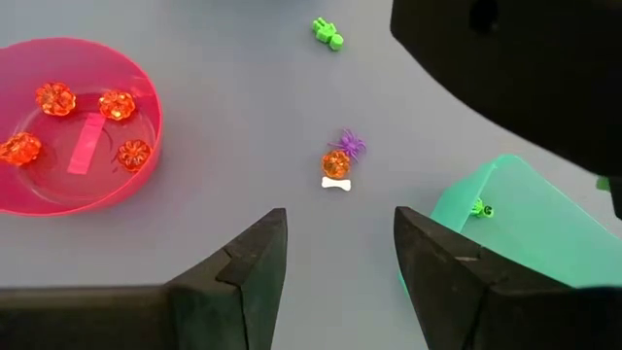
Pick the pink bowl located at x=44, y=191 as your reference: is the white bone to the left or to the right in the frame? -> right
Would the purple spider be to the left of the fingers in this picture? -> no
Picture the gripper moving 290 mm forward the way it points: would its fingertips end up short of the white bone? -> no
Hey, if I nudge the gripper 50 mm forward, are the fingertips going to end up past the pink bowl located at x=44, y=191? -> no
